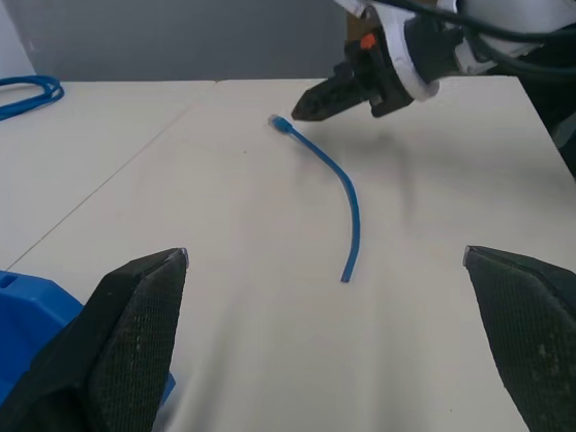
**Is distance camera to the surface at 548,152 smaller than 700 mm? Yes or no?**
Yes.

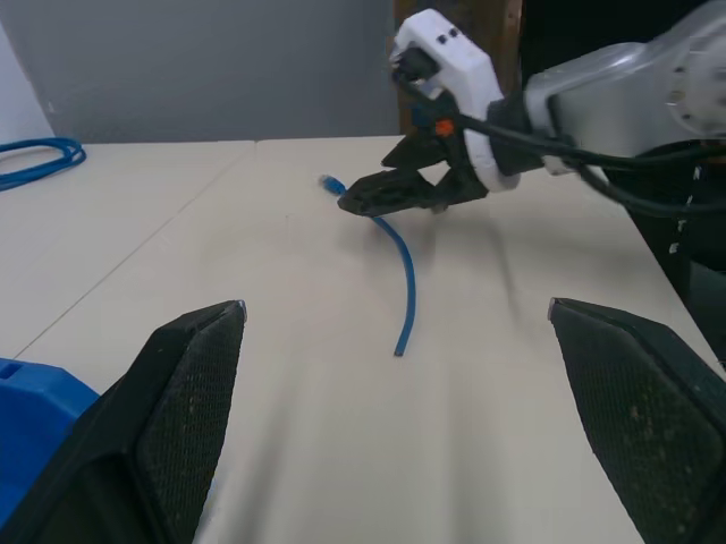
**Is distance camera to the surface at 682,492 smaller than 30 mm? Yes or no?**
No.

